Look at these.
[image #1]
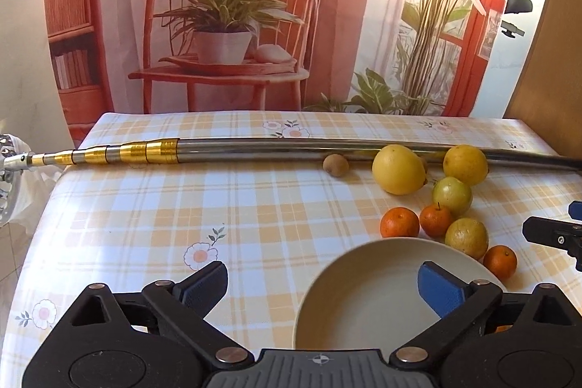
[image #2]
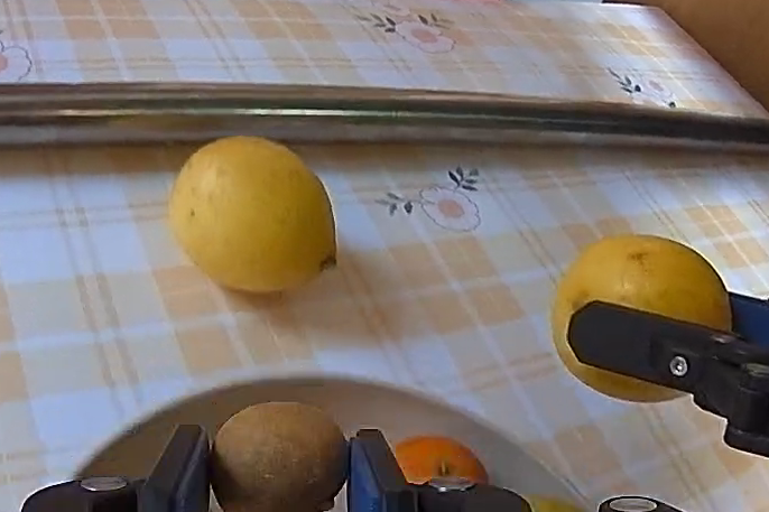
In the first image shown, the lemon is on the right.
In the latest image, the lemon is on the left.
